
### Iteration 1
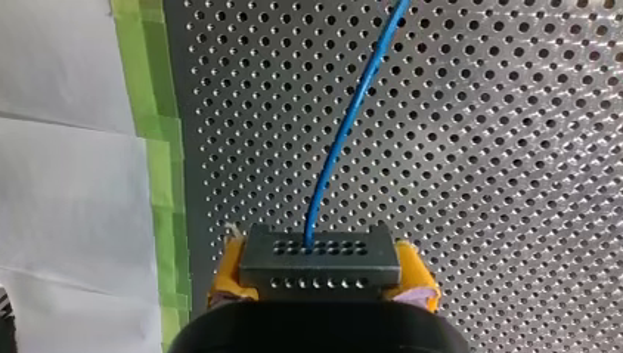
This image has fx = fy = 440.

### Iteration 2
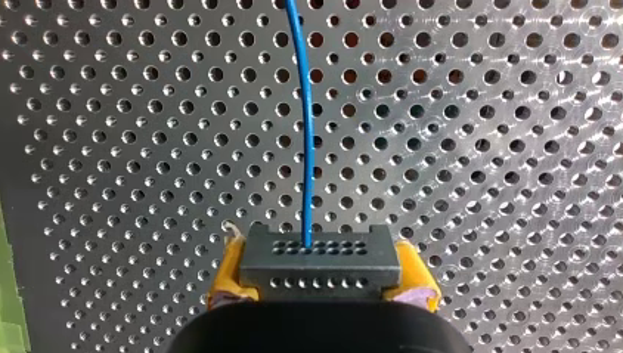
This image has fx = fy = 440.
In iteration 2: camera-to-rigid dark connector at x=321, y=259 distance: 0.11 m
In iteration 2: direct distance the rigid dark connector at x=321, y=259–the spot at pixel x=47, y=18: 0.25 m
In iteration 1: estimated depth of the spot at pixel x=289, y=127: 0.45 m
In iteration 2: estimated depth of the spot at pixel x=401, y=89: 0.26 m
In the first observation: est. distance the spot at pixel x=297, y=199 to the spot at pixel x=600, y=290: 0.33 m
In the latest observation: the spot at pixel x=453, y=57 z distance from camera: 0.25 m
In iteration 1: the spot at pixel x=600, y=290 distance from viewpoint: 0.46 m
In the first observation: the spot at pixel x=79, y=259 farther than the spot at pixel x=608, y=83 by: 0.21 m
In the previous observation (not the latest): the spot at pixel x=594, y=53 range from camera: 0.37 m
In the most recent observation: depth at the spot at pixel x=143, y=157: 0.29 m
